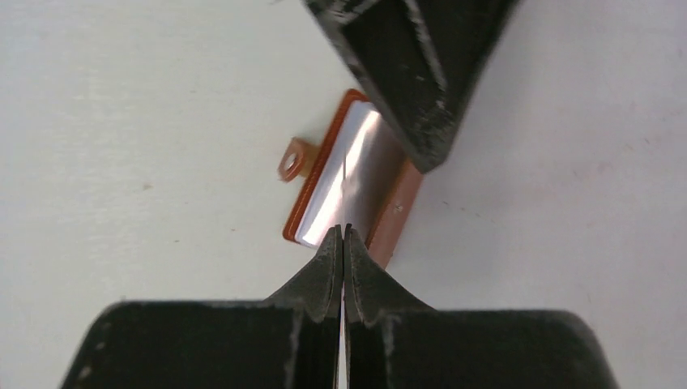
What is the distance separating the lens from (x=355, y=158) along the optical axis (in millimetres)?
210

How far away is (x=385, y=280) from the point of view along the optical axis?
0.295 feet

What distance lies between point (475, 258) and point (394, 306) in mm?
223

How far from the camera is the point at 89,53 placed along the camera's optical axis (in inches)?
7.07

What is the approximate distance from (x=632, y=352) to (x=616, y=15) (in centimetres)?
32.7

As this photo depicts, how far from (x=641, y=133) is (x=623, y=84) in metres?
0.050

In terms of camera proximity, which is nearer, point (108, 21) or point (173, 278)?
point (108, 21)

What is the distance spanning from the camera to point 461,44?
114 millimetres

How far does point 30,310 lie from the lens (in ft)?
0.640

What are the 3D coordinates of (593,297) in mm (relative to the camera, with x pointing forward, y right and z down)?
(324, 231, 97)

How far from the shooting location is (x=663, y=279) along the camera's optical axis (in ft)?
1.144

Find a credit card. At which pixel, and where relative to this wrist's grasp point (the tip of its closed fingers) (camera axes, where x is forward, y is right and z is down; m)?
(343,182), offset (0.061, 0.000, -0.024)

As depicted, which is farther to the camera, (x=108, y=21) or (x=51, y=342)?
(x=51, y=342)

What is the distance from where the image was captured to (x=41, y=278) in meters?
0.193

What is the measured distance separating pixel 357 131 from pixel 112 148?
0.452ft

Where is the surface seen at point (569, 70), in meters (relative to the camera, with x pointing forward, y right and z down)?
(0.266, 0.171, -0.095)

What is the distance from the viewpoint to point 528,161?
0.892 ft

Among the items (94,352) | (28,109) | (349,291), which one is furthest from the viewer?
(28,109)
